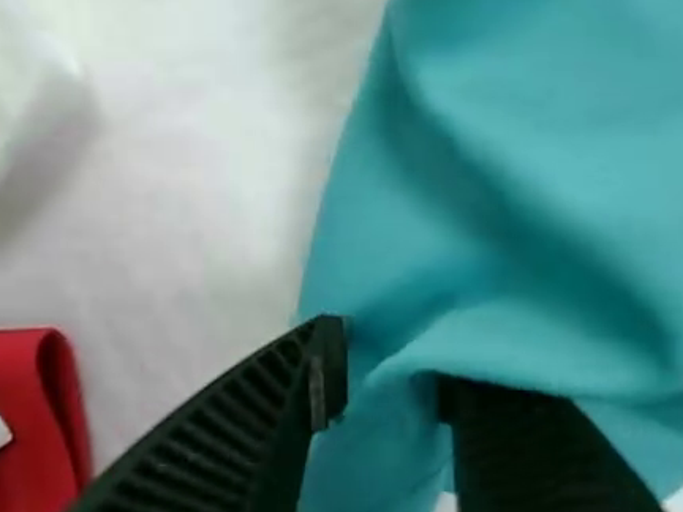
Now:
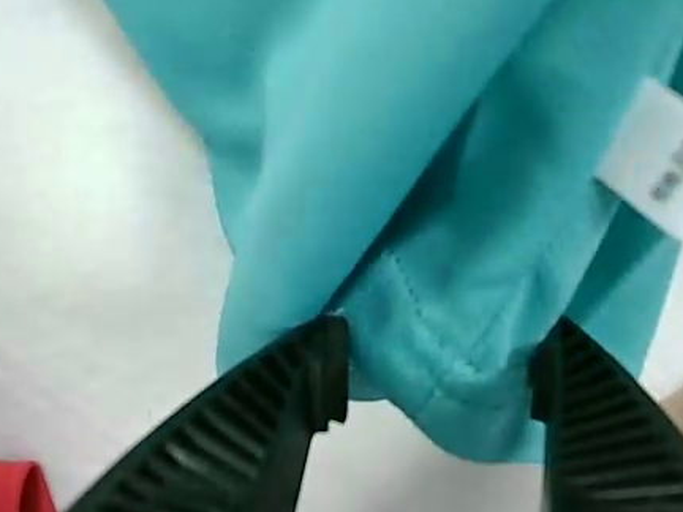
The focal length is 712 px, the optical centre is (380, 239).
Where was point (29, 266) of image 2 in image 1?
hidden
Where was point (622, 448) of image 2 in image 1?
on the gripper
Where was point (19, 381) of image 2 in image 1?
hidden
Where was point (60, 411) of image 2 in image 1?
out of view
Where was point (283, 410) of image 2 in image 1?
on the gripper
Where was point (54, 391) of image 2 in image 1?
out of view
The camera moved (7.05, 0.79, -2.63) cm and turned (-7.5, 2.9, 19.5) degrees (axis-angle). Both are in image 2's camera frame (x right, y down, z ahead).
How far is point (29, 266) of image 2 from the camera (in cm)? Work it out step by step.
Match in image 1: hidden, so can't triangulate
Depth by eye ≈ 17.6 cm
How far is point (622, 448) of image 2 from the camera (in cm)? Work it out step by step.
Match in image 1: it moves with the camera, so can't triangulate
Depth by eye ≈ 9.4 cm
